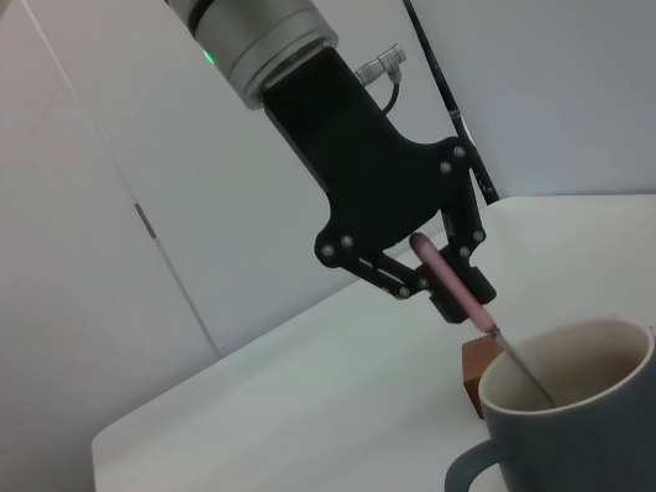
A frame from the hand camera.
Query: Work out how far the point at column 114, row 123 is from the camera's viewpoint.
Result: 32.2 inches.
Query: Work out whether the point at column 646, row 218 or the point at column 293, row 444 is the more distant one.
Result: The point at column 646, row 218.
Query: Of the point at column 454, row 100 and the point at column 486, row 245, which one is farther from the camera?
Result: The point at column 454, row 100.
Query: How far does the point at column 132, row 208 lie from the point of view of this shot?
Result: 32.9 inches.
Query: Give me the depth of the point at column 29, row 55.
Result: 30.9 inches.
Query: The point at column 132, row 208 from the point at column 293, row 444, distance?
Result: 14.8 inches.
